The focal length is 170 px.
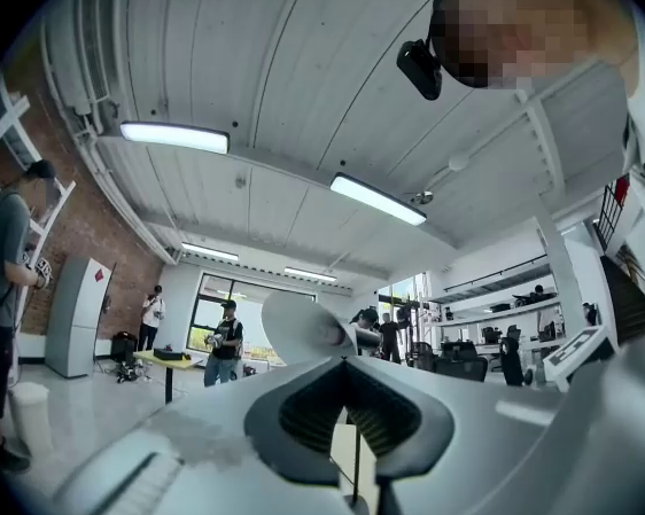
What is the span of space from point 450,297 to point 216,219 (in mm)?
3967

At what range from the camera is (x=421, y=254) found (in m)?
3.026

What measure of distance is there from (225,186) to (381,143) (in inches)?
75.81

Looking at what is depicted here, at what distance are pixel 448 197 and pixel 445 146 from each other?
740mm

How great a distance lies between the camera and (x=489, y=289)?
5.768 ft

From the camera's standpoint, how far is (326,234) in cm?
287.0

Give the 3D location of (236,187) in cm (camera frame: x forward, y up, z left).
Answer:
(206.6, 90.5, 110.5)

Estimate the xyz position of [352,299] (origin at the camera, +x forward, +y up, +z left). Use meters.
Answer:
(5.255, -1.333, -0.946)

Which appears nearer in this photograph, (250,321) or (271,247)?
(271,247)

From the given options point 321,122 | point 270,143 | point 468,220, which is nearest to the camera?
point 321,122

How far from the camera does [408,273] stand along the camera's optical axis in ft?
11.359

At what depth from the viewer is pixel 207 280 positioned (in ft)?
13.906

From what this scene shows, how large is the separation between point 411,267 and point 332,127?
3.011 meters

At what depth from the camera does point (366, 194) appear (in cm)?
154.8

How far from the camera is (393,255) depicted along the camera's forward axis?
325.5 centimetres

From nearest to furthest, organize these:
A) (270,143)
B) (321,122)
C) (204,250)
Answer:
(321,122) → (270,143) → (204,250)

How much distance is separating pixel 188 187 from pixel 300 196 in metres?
1.619

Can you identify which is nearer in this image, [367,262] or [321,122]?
[321,122]

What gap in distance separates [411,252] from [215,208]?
3.509 meters

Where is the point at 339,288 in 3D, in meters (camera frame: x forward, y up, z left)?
(5.194, -0.947, -0.503)

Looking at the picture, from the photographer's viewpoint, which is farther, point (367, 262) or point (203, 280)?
point (203, 280)

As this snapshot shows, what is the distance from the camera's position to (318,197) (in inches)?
84.67

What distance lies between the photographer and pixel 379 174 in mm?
1716
